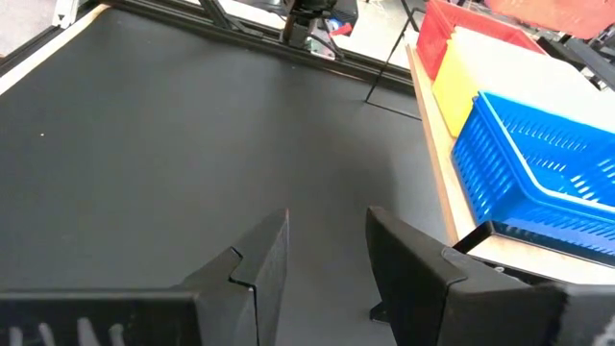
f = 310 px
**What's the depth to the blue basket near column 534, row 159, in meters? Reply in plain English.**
That's 0.309 metres.

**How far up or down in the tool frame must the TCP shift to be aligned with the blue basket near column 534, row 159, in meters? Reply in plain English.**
Move 0.042 metres down.

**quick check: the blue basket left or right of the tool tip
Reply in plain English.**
Looks like right.

